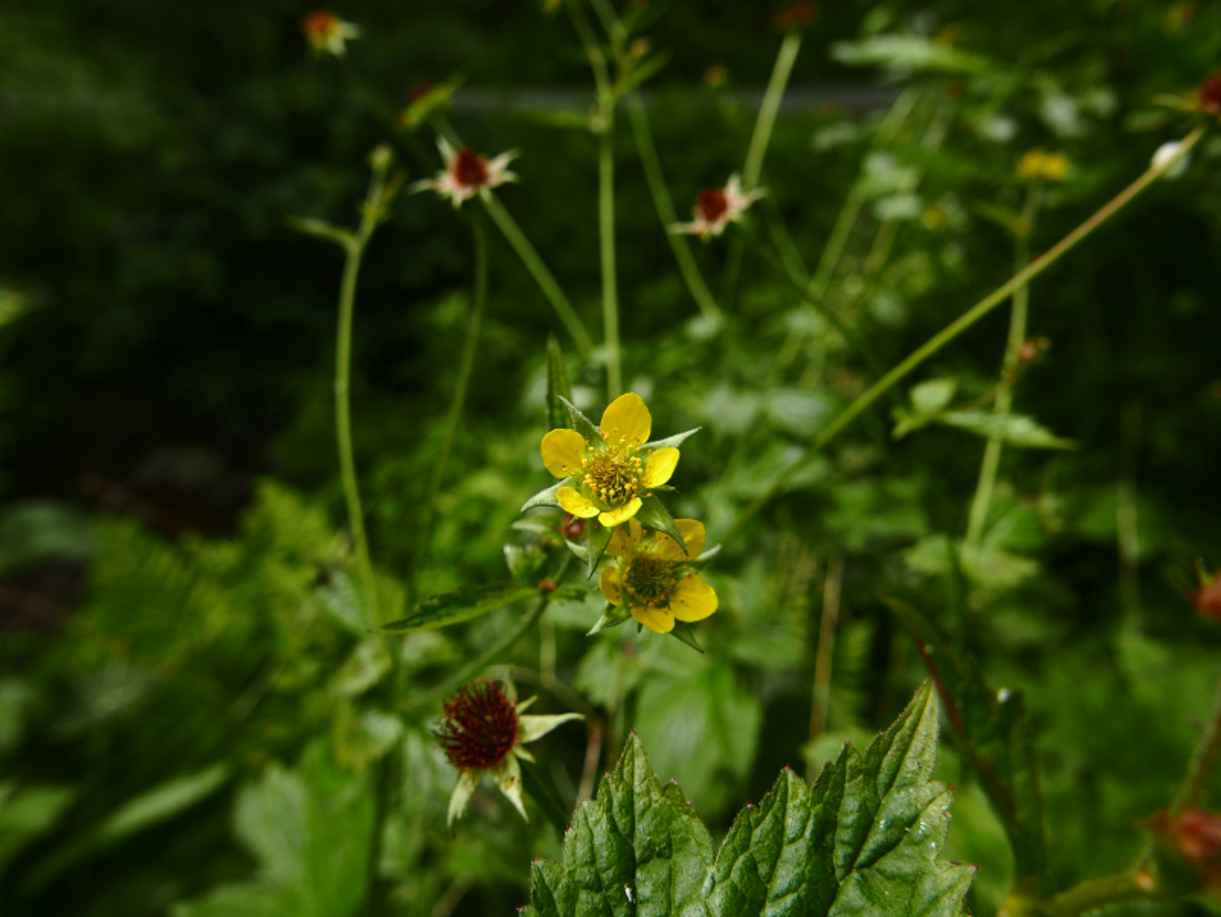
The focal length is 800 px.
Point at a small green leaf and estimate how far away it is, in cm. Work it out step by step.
Position in the image: (989, 742)
Endpoints: (901, 601), (1047, 888)
Size in pixels = √((1047 − 901)² + (888 − 601)²) = 322 px
True size ≈ 3.9 cm
Distance = focal length × true size ÷ size in pixels = 800 × 3.9 ÷ 322 = 9.7 cm
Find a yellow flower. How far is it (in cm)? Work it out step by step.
Position in the image: (609, 463)
Endpoints: (557, 501), (652, 427)
Size in pixels = √((652 − 557)² + (501 − 427)²) = 120 px
True size ≈ 1.3 cm
Distance = focal length × true size ÷ size in pixels = 800 × 1.3 ÷ 120 = 8.7 cm
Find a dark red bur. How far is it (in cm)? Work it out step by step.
Position in the image: (478, 727)
Endpoints: (466, 769), (490, 681)
Size in pixels = √((490 − 466)² + (769 − 681)²) = 91 px
True size ≈ 1.0 cm
Distance = focal length × true size ÷ size in pixels = 800 × 1.0 ÷ 91 = 8.8 cm
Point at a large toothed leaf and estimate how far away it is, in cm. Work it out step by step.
Position in the image: (769, 841)
Endpoints: (534, 871), (947, 820)
Size in pixels = √((947 − 534)² + (871 − 820)²) = 416 px
True size ≈ 4.3 cm
Distance = focal length × true size ÷ size in pixels = 800 × 4.3 ÷ 416 = 8.3 cm
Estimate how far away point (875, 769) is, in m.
0.083
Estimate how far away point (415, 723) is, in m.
0.123
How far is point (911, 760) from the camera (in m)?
0.082
